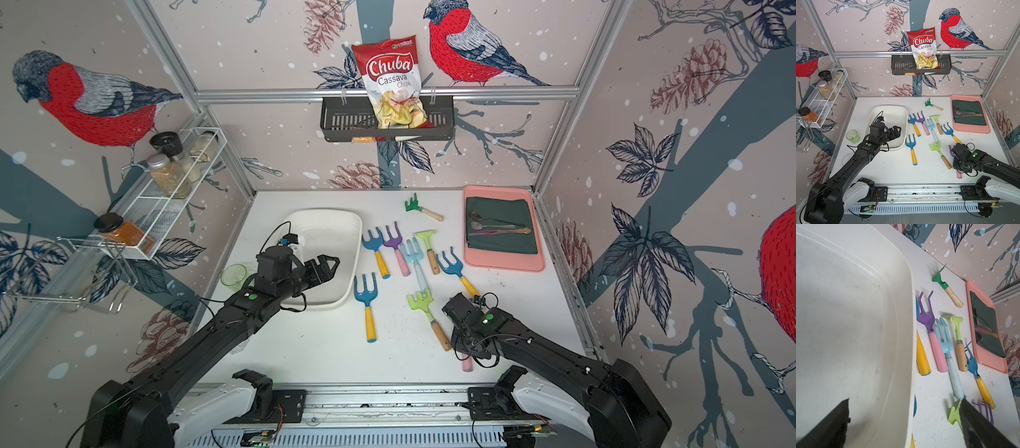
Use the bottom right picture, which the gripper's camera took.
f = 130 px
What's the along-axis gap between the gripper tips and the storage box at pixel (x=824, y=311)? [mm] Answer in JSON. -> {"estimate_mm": 139}
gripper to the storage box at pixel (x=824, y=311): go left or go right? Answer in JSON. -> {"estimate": "left"}
